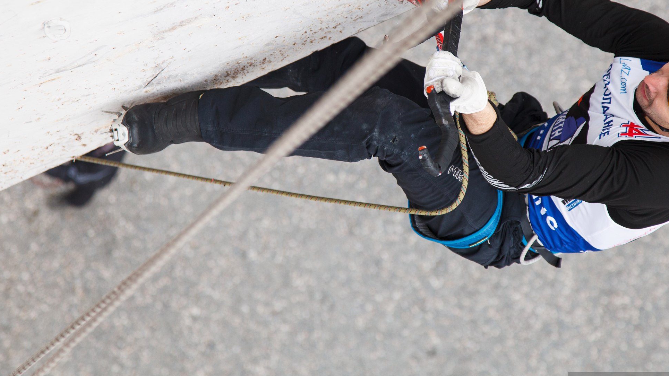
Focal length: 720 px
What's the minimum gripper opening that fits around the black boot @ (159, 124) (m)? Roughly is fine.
0.1 metres

